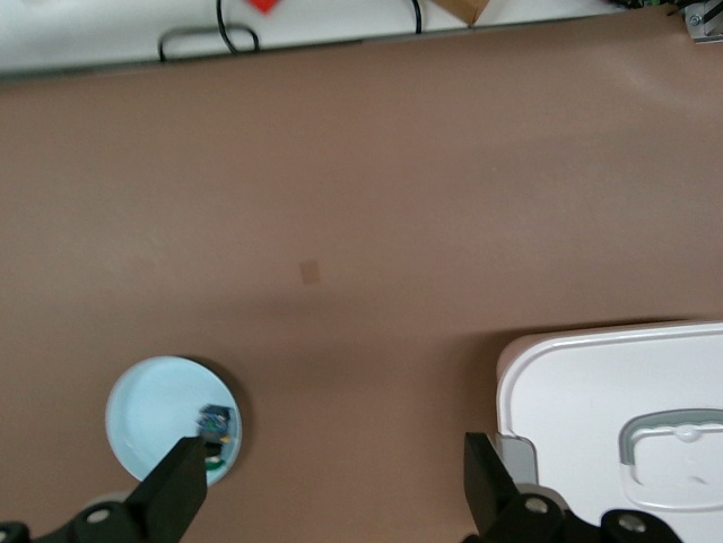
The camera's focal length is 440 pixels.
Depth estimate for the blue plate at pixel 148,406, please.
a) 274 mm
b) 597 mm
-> b
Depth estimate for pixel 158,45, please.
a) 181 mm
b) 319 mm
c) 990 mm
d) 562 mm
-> d
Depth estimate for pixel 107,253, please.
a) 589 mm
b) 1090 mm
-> a
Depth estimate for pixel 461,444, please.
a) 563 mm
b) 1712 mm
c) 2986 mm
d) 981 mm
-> a
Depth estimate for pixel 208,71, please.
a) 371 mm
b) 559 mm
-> b
